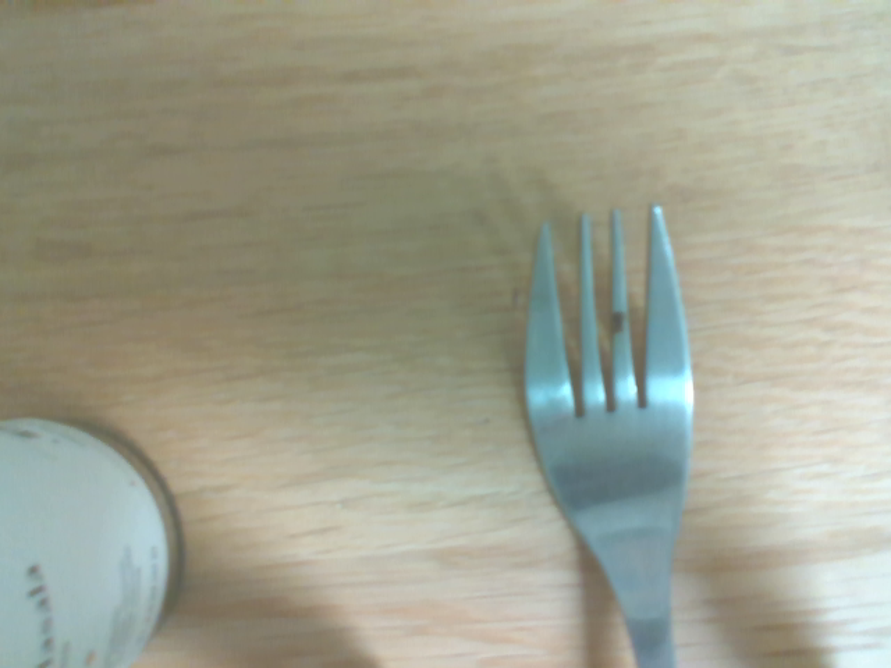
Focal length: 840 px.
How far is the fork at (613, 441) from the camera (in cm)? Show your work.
True size ≈ 2.9 cm
Endpoints: (537, 450), (691, 433)
Size in pixels = √((691 − 537)² + (450 − 433)²) = 155 px
Depth = focal length × true size / size in pixels = 840 × 2.9 / 155 = 15.7 cm
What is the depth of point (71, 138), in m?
0.163
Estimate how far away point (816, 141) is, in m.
0.161
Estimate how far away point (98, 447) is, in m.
0.157
